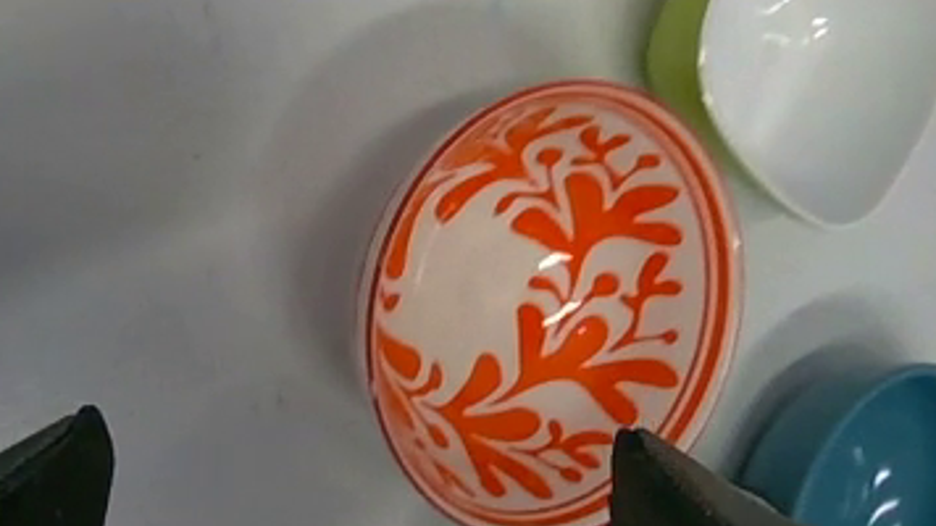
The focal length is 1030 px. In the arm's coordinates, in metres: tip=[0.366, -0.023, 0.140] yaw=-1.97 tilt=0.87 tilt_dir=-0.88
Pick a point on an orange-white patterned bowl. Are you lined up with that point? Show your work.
Orange-white patterned bowl: at (550, 285)
Going straight down, the gripper lands at: (140, 334)
Offset right in the image ≈ 0.114 m
Offset up in the image ≈ 0.009 m
Image right, in the arm's axes = (cos(yaw), sin(yaw)) = (cos(-1.97), sin(-1.97)) = (-0.389, -0.921)
Image up, in the arm's axes = (-sin(yaw), cos(yaw)) = (0.921, -0.389)
Move = offset right × image right + offset up × image up = 0.114 × (-0.389, -0.921) + 0.009 × (0.921, -0.389) = (-0.036, -0.108) m
Target = tip + move = (0.366, -0.023) + (-0.036, -0.108) = (0.330, -0.131) m
Length of the move = √((-0.036)² + (-0.108)²) = 0.114 m
Lined up (within 0.02 m)? 0.114 ≥ 0.02, so no
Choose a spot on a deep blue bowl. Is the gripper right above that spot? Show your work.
Deep blue bowl: at (879, 461)
Going straight down, the gripper lands at: (140, 334)
Offset right in the image ≈ 0.283 m
Offset up in the image ≈ -0.067 m
Image right, in the arm's axes = (cos(yaw), sin(yaw)) = (cos(-1.97), sin(-1.97)) = (-0.389, -0.921)
Image up, in the arm's axes = (-sin(yaw), cos(yaw)) = (0.921, -0.389)
Move = offset right × image right + offset up × image up = 0.283 × (-0.389, -0.921) + (-0.067) × (0.921, -0.389) = (-0.172, -0.235) m
Target = tip + move = (0.366, -0.023) + (-0.172, -0.235) = (0.194, -0.258) m
Length of the move = √((-0.172)² + (-0.235)²) = 0.291 m
Lined up (within 0.02 m)? 0.291 ≥ 0.02, so no
